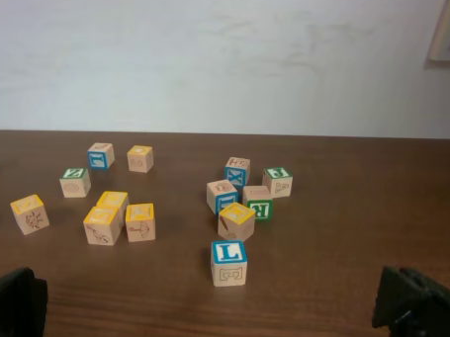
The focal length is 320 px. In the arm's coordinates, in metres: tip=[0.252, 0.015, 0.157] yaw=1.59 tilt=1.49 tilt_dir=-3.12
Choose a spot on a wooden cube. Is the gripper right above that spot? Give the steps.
Wooden cube: pixel (30, 210)
Where the gripper would land: below the image
Error right in the image ≈ -0.198 m
Error up in the image ≈ 0.235 m
Image right, in the arm's axes = (cos(yaw), sin(yaw)) = (cos(1.59), sin(1.59)) = (-0.019, 1.000)
Image up, in the arm's axes = (-sin(yaw), cos(yaw)) = (-1.000, -0.019)
Move = error right × image right + error up × image up = -0.198 × (-0.019, 1.000) + 0.235 × (-1.000, -0.019) = (-0.231, -0.202) m
Goal = tip + move = (0.252, 0.015) + (-0.231, -0.202) = (0.021, -0.187) m
Length of the move = √((-0.231)² + (-0.202)²) = 0.307 m
Lined up (within 0.02 m)? 0.307 ≥ 0.02, so no
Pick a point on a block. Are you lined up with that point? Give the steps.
Block: pixel (229, 261)
Where the gripper would land: below the image
Error right in the image ≈ 0.027 m
Error up in the image ≈ 0.151 m
Image right, in the arm's axes = (cos(yaw), sin(yaw)) = (cos(1.59), sin(1.59)) = (-0.019, 1.000)
Image up, in the arm's axes = (-sin(yaw), cos(yaw)) = (-1.000, -0.019)
Move = error right × image right + error up × image up = 0.027 × (-0.019, 1.000) + 0.151 × (-1.000, -0.019) = (-0.152, 0.024) m
Goal = tip + move = (0.252, 0.015) + (-0.152, 0.024) = (0.100, 0.039) m
Length of the move = √((-0.152)² + 0.024²) = 0.154 m
Lined up (within 0.02 m)? 0.154 ≥ 0.02, so no
